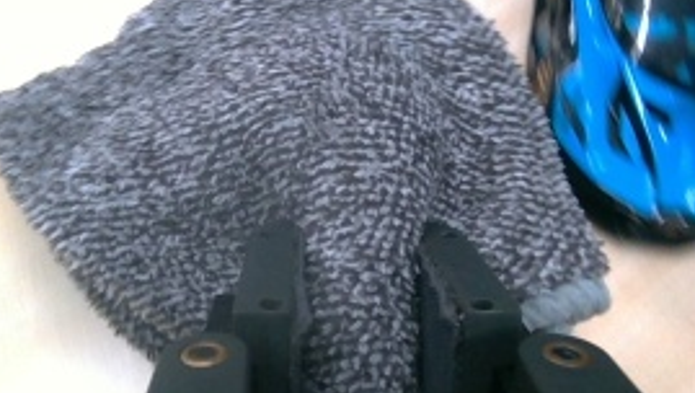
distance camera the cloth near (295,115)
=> 8.8cm
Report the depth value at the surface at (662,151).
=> 13.8cm
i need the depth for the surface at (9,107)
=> 11.3cm
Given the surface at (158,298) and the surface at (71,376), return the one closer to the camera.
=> The surface at (158,298)
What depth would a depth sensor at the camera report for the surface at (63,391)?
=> 12.3cm
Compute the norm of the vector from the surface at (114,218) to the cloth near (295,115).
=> 3.5cm
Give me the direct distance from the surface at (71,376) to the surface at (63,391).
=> 0.4cm
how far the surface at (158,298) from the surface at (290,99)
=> 3.9cm
